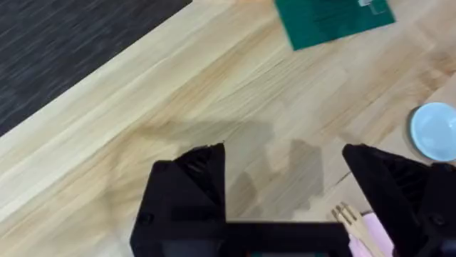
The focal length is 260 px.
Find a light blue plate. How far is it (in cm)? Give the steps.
Pixel: (432, 122)
Endpoints: (432, 103), (432, 158)
Span in pixels = 158 - 103 = 55 px
True span ≈ 7.5 cm
Depth = focal length × true span / span in pixels = 260 × 7.5 / 55 = 35.5 cm
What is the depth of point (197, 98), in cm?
34.5
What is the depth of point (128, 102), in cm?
34.0
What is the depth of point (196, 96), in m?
0.346
